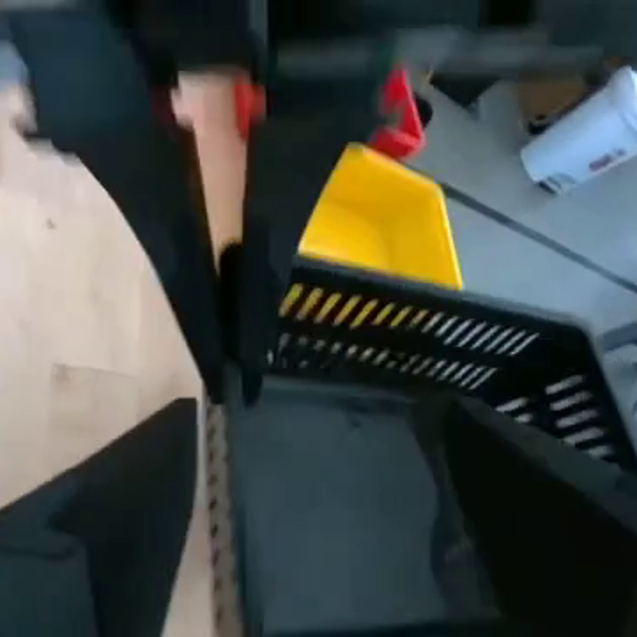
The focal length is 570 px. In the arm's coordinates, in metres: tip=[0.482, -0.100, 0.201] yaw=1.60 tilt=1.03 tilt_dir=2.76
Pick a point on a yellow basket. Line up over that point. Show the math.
Yellow basket: at (379, 229)
Spot straight below the gripper: (37, 556)
Error right in the image ≈ 0.215 m
Error up in the image ≈ 0.270 m
Image right, in the arm's axes = (cos(yaw), sin(yaw)) = (cos(1.60), sin(1.60)) = (-0.029, 1.000)
Image up, in the arm's axes = (-sin(yaw), cos(yaw)) = (-1.000, -0.029)
Move = error right × image right + error up × image up = 0.215 × (-0.029, 1.000) + 0.270 × (-1.000, -0.029) = (-0.276, 0.207) m
Target = tip + move = (0.482, -0.100) + (-0.276, 0.207) = (0.206, 0.107) m
Length of the move = √((-0.276)² + 0.207²) = 0.345 m
Lined up before moving (within 0.02 m)? 0.345 ≥ 0.02, so no
